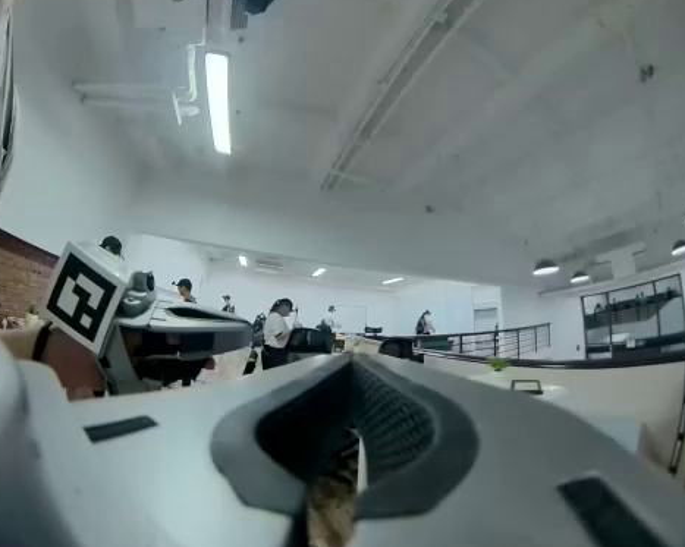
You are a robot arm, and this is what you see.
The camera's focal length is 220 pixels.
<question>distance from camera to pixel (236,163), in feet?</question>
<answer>9.7 feet</answer>
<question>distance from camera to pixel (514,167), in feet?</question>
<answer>8.8 feet</answer>
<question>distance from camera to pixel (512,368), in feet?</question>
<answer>3.6 feet</answer>
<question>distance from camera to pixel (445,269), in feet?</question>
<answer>13.3 feet</answer>
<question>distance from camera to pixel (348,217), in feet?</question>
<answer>11.8 feet</answer>
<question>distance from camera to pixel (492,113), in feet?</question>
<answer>6.3 feet</answer>
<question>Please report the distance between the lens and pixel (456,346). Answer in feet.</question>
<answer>14.6 feet</answer>
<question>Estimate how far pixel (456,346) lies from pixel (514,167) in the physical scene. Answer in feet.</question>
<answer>12.2 feet</answer>
